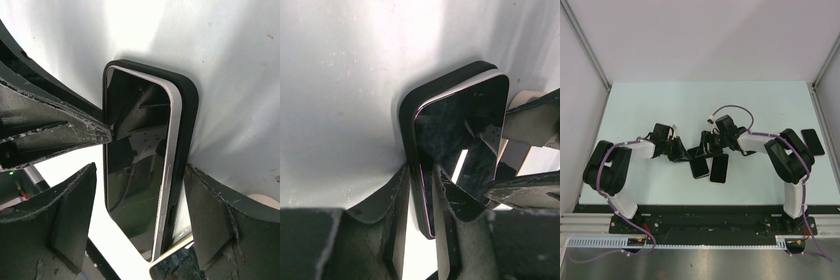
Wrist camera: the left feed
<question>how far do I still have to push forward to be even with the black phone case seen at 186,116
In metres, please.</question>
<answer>About 0.010 m.</answer>
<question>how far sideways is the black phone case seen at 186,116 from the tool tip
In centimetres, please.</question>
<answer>2.6 cm right.</answer>
